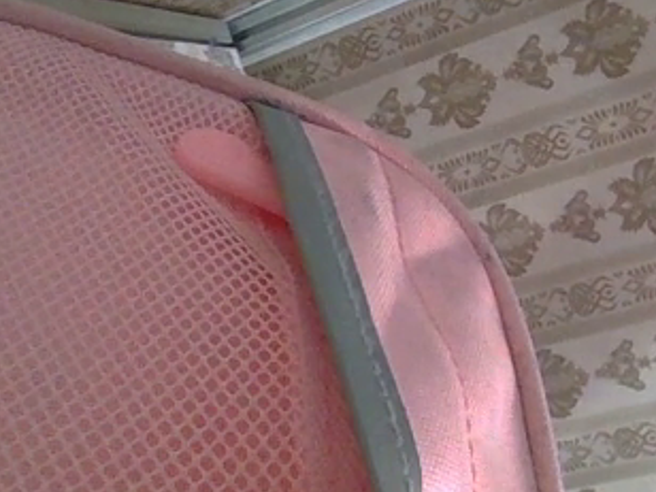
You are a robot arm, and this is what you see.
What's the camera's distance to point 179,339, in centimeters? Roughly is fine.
12 cm

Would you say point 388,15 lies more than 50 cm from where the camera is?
Yes

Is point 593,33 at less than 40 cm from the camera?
No

